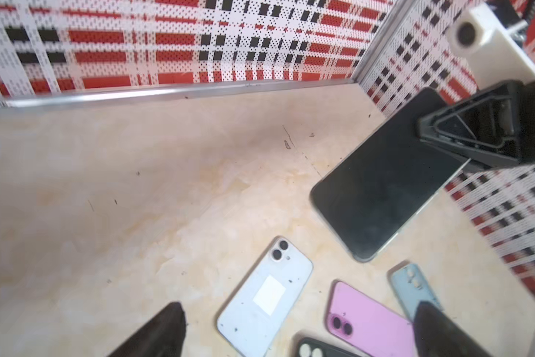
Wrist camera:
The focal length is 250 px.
1. Of the left or right border of the picture, which does the screen-up black phone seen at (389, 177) sit away from?
Left.
2. Which vertical edge of the picture, left or right, is nearest to the screen-up black phone?
Right.
